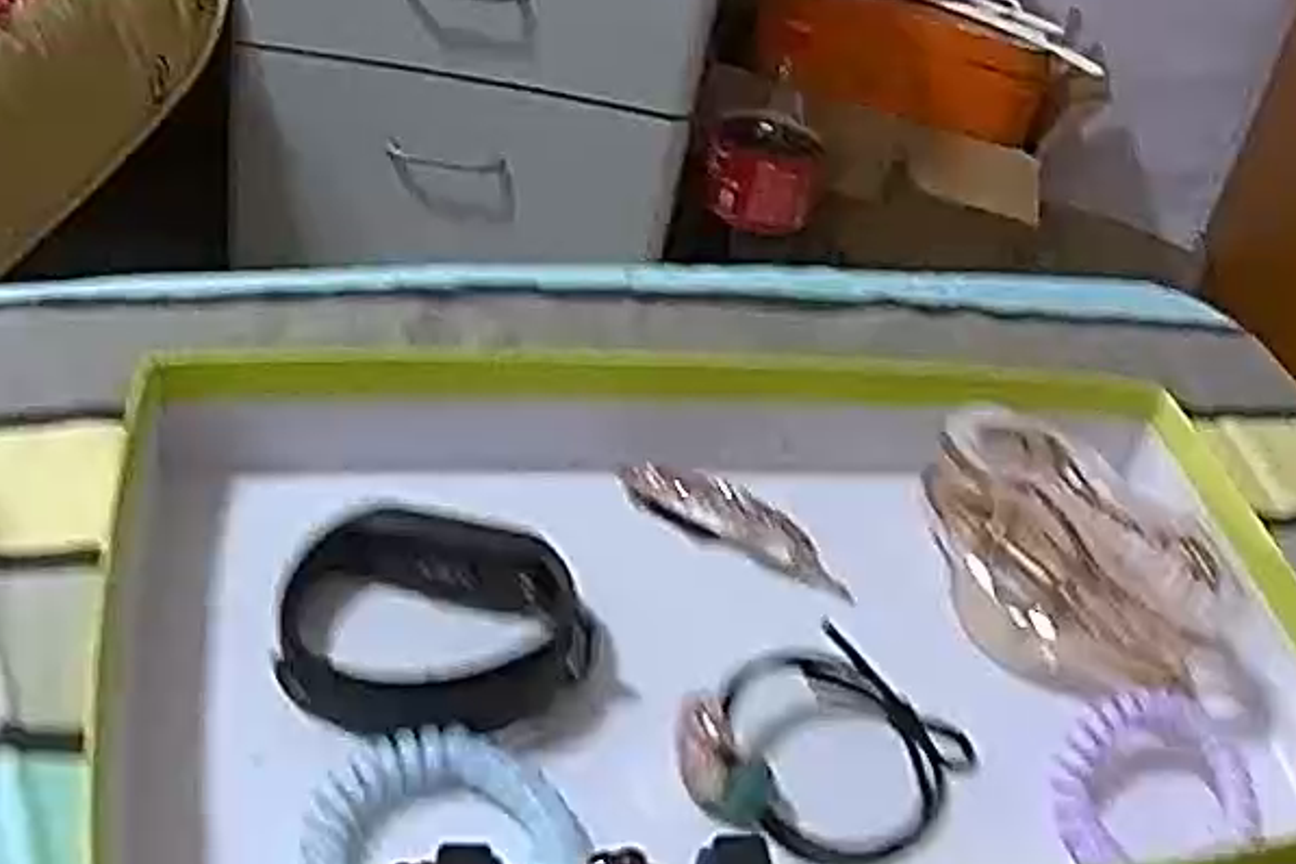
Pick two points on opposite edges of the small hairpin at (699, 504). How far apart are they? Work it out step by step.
Physical span ≈ 5.4 cm
Opposite edges: (621, 471), (823, 557)
Span in pixels = √((823 - 621)² + (557 - 471)²) = 220 px
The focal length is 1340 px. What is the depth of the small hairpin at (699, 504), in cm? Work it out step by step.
Depth = focal length × physical span / span in pixels = 1340 × 5.4 / 220 = 32.9 cm
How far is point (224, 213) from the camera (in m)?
1.198
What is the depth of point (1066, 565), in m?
0.298
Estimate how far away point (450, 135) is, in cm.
106.0
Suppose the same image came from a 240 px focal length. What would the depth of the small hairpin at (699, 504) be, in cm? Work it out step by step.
Depth = focal length × physical span / span in pixels = 240 × 5.4 / 220 = 5.9 cm
